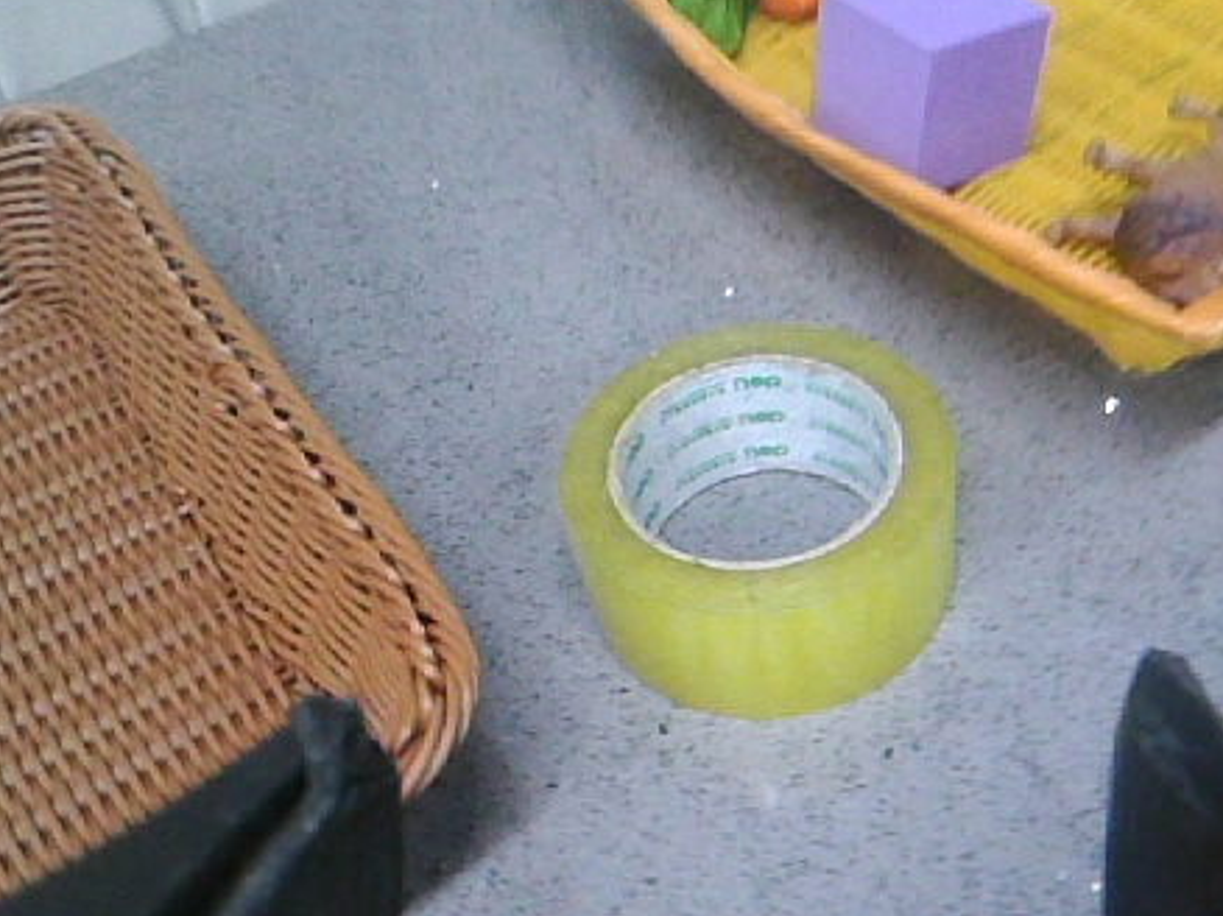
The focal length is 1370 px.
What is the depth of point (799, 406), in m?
0.41
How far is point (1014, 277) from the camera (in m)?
0.43
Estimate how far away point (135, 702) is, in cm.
37.9
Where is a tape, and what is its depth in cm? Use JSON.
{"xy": [802, 632], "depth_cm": 35.1}
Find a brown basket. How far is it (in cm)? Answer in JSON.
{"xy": [141, 548], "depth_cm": 42.1}
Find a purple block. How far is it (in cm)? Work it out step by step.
Location: (934, 48)
Endpoints: (820, 45), (1033, 90)
Size in pixels = sqrt((1033 - 820)^2 + (90 - 45)^2) = 218 px
Physical size ≈ 7.9 cm
Depth = focal length * physical size / size in pixels = 1370 * 7.9 / 218 = 49.6 cm
